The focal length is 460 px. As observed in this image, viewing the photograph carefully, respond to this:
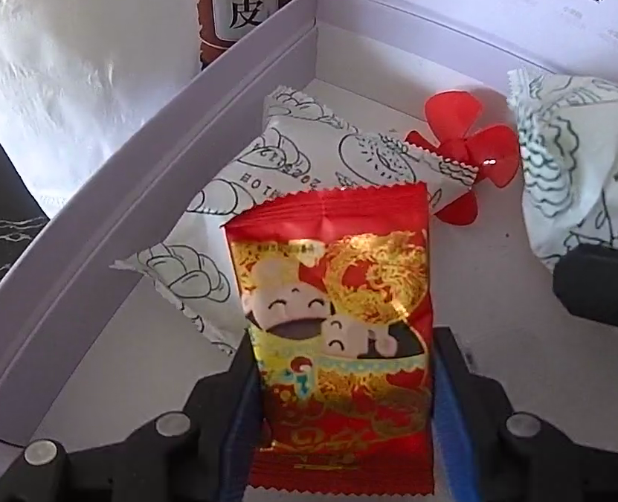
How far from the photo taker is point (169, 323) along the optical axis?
0.519ft

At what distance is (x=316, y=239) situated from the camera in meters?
0.12

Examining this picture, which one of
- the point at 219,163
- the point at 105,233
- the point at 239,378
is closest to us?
the point at 239,378

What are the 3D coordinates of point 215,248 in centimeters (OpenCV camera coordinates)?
(-2.7, 0.0, 13.2)

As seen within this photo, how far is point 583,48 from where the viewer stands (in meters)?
0.15

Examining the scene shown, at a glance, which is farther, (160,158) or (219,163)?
(219,163)

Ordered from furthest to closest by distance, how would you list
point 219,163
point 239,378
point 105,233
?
1. point 219,163
2. point 105,233
3. point 239,378

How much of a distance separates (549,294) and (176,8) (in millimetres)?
176

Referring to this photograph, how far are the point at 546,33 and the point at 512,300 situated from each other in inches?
4.33

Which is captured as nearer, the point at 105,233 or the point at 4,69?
the point at 4,69

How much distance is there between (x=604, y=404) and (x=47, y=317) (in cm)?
19.9

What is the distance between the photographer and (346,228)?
0.11m

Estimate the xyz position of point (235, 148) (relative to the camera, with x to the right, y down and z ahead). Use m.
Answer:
(-0.030, -0.041, 0.181)

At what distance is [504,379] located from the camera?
151 mm

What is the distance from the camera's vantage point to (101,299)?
5.77 inches

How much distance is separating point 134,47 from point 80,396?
0.12 metres

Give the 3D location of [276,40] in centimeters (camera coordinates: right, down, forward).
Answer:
(-1.5, -8.6, 17.4)

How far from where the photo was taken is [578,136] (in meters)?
0.08

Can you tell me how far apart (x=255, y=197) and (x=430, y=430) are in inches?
3.18

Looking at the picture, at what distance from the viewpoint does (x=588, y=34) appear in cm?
14.3

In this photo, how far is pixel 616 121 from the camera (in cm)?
7.4

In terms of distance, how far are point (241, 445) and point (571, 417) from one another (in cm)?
12.7

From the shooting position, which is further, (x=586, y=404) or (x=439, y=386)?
(x=586, y=404)
